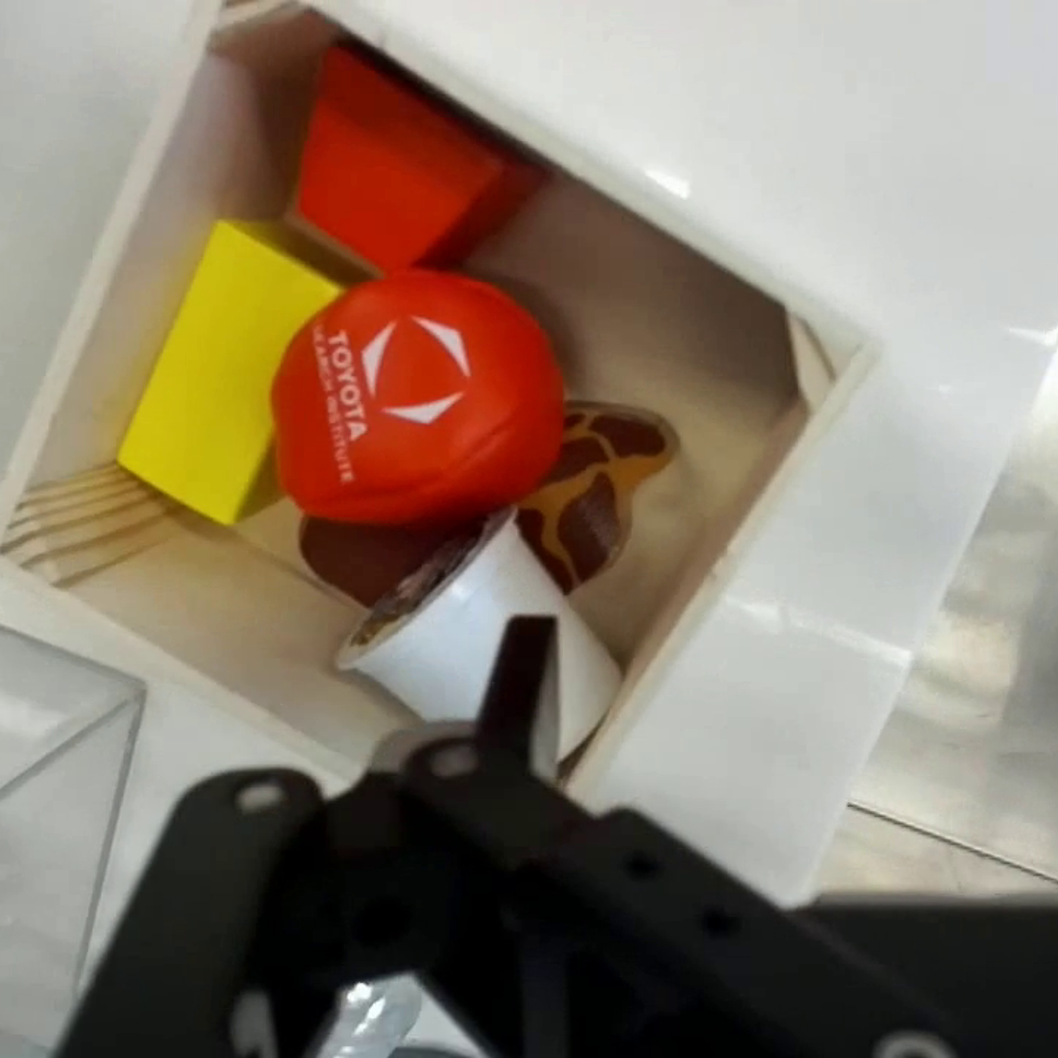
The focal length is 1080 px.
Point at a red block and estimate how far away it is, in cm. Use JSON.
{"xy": [407, 162], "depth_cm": 23.4}
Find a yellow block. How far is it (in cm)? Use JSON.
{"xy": [224, 369], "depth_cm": 24.5}
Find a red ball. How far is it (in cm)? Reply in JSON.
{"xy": [412, 396], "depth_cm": 21.9}
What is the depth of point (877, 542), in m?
0.255
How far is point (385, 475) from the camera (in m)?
0.224
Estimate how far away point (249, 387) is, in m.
0.245
